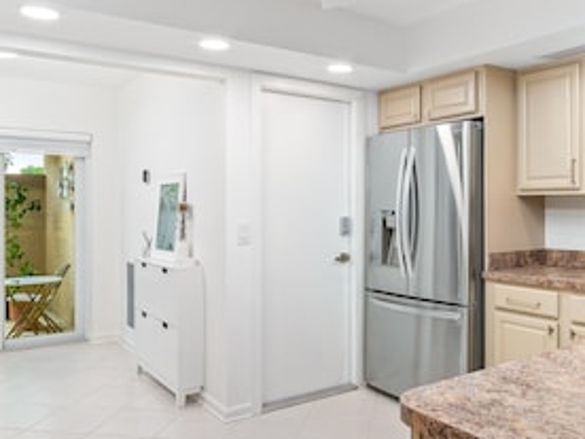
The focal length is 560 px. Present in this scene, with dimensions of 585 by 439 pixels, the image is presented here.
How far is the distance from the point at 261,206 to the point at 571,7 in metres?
2.00

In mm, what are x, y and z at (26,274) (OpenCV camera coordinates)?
(-2354, 475, 5279)

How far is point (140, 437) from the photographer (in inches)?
125

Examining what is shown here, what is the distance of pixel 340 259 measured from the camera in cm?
388

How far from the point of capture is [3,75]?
15.8ft

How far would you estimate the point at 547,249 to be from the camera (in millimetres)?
3426

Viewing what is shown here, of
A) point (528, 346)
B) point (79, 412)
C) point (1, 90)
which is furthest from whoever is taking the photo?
point (1, 90)

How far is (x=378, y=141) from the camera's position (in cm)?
370

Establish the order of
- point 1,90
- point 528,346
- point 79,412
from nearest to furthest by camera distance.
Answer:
1. point 528,346
2. point 79,412
3. point 1,90

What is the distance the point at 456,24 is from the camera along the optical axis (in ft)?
10.0

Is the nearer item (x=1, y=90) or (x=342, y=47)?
(x=342, y=47)

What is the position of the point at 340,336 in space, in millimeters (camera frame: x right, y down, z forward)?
(347, 793, 3888)

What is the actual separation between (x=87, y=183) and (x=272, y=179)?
8.03 ft

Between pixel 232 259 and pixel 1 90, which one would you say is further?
pixel 1 90

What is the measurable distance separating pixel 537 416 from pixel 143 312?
3616 mm

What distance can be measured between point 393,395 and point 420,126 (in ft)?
5.77

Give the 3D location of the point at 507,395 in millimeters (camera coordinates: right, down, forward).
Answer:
(416, 334, 1057)

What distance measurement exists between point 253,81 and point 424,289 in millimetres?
1640

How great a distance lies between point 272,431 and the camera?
126 inches

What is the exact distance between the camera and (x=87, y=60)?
114 inches

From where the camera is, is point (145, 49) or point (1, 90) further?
point (1, 90)

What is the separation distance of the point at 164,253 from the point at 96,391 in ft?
3.37

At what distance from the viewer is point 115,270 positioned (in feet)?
17.8
